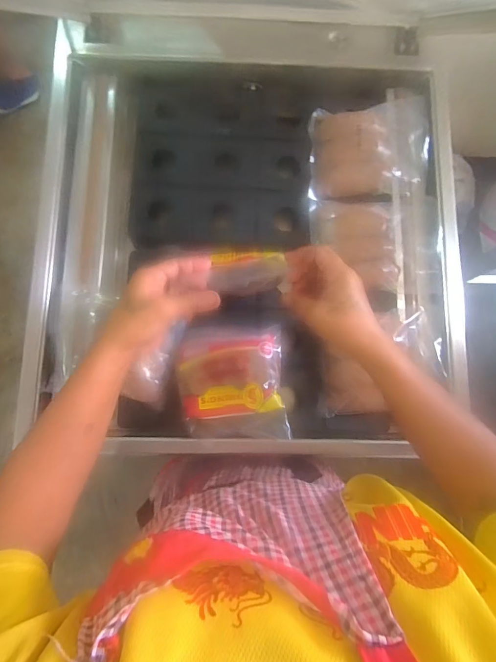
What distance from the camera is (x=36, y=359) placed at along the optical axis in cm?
47.2

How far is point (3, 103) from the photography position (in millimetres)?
1442

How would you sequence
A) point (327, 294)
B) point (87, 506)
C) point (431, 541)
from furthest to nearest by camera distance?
point (87, 506) > point (327, 294) > point (431, 541)

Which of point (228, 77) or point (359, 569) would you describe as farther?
point (228, 77)

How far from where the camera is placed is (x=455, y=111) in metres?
1.336

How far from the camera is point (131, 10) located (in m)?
0.499

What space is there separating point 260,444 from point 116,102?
539mm

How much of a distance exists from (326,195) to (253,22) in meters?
0.269

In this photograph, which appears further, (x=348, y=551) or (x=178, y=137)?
(x=178, y=137)

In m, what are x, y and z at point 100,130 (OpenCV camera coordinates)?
(-0.216, -0.294, 0.545)

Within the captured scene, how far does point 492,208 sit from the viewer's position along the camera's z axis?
141.5 centimetres

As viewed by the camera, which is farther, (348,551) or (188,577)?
(348,551)

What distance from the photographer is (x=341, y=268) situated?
1.178 ft

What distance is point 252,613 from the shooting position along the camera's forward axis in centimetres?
20.2

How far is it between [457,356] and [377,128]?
335 millimetres

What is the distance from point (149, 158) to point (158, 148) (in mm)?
20

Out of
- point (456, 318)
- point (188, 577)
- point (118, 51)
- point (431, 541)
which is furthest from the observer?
point (118, 51)

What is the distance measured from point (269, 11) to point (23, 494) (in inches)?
25.95

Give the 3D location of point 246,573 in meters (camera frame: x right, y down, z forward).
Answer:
(-0.001, 0.149, 0.228)

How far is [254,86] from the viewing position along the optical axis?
57.1 centimetres

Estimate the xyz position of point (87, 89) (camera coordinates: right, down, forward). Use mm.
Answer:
(-238, -358, 551)

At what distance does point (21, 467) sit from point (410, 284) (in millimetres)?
504

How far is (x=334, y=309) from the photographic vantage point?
362 millimetres
